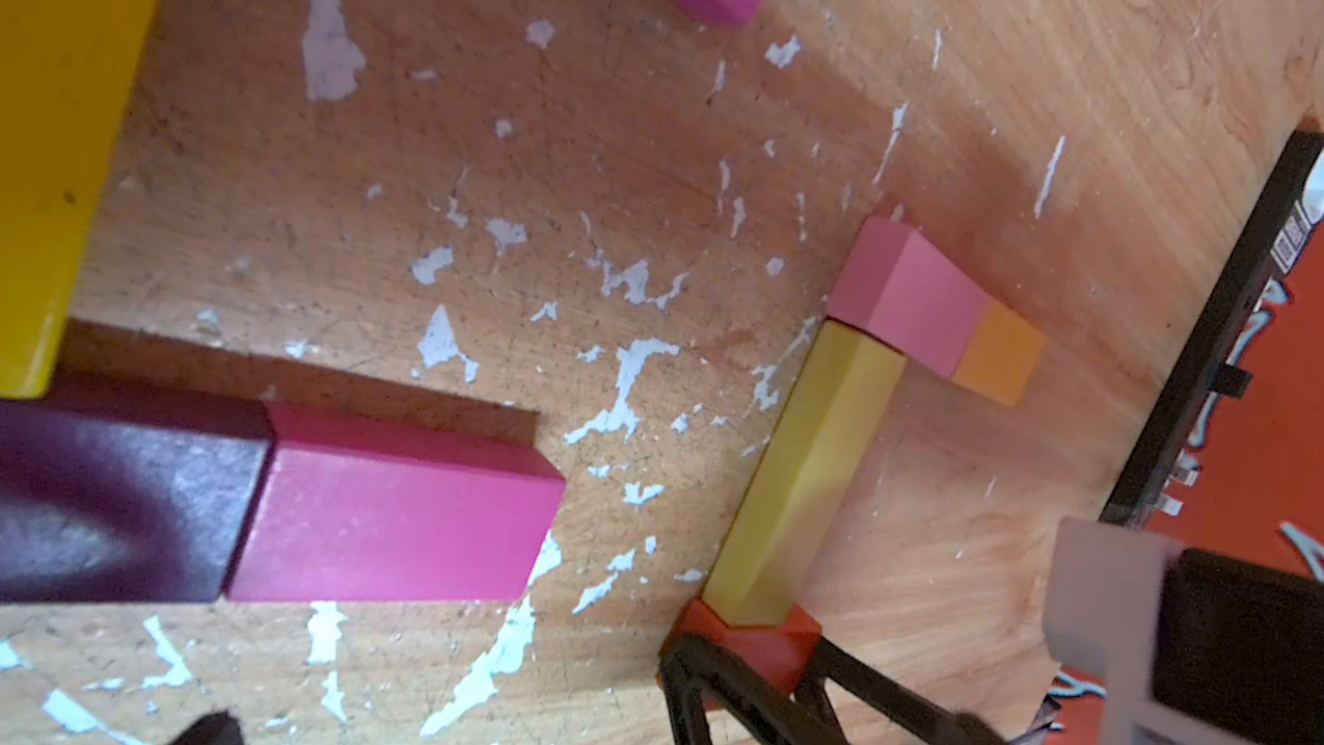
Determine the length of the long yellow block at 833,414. 0.088 meters
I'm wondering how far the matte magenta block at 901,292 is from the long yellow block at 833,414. 0.037 meters
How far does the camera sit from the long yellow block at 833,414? 0.198 meters
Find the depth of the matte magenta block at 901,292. 0.194 meters
